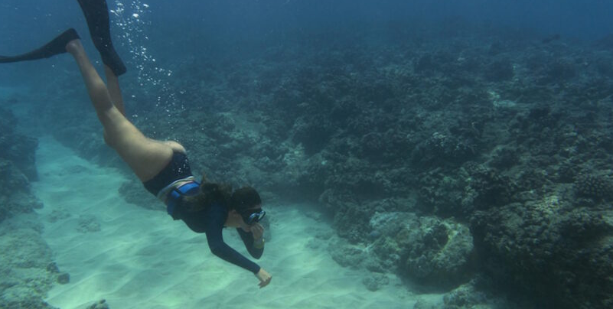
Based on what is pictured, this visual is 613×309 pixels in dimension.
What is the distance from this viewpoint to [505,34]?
27892 millimetres

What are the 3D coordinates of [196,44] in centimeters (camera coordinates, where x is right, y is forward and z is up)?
(-1068, 3094, 1066)

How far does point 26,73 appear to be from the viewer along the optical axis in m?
29.4

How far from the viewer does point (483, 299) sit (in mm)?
5254

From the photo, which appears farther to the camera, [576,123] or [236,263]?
[576,123]

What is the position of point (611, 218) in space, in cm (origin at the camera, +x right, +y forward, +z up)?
(444, 485, -92)

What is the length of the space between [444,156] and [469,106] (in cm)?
405

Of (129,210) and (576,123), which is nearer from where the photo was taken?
(576,123)

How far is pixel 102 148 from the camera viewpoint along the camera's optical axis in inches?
549

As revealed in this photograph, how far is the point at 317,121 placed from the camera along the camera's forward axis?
11.2m

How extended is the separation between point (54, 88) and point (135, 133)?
25.2 m

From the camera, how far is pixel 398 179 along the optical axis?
8355 millimetres

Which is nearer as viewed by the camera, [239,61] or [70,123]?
[70,123]

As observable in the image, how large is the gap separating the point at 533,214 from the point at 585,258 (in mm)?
891

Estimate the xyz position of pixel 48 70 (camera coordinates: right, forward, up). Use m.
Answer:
(-22.42, 27.74, 7.31)

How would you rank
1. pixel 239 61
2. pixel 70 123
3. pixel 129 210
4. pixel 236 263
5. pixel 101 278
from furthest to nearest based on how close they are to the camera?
1. pixel 239 61
2. pixel 70 123
3. pixel 129 210
4. pixel 101 278
5. pixel 236 263

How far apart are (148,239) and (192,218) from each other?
204 inches

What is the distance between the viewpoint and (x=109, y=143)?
4.31 meters

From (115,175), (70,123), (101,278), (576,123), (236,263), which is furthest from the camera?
(70,123)

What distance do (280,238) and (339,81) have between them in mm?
7170

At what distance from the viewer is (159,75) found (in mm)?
22228

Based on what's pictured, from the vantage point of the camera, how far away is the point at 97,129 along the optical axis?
1586cm

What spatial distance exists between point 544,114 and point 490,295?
5.50 meters
